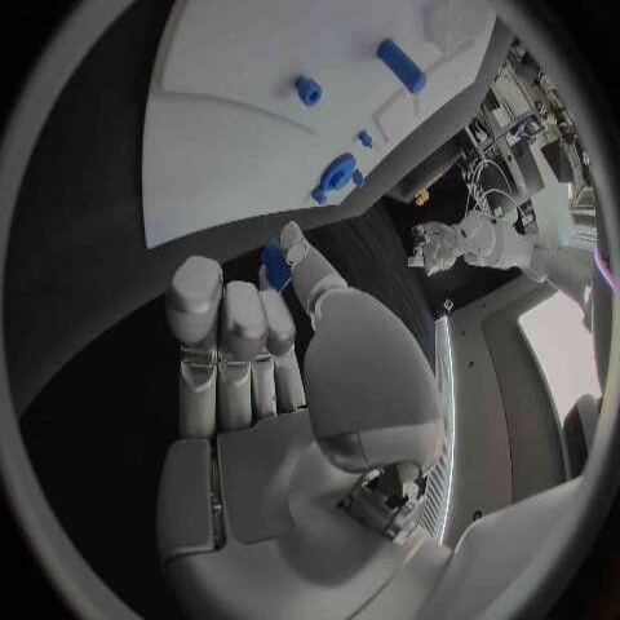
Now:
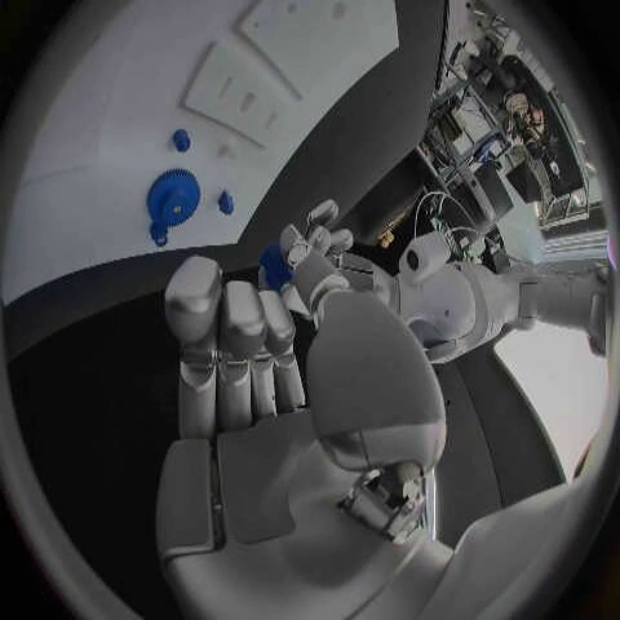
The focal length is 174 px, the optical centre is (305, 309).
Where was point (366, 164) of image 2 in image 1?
[427, 145]
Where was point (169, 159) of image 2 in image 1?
[348, 145]
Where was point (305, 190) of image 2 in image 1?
[388, 165]
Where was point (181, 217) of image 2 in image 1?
[339, 185]
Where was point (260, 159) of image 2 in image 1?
[380, 149]
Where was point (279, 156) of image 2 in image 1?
[389, 147]
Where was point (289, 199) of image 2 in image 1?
[377, 171]
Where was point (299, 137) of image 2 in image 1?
[403, 136]
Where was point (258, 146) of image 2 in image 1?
[384, 142]
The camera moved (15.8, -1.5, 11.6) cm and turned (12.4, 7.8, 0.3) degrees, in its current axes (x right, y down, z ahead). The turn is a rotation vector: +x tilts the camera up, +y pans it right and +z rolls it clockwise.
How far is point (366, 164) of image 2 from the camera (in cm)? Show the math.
Same point in image 1: (427, 145)
Lens distortion: too large to triangulate
Depth by eye ≈ 37.4 cm
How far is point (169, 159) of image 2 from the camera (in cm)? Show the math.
Same point in image 1: (348, 145)
Lens distortion: too large to triangulate
Depth by eye ≈ 11.3 cm
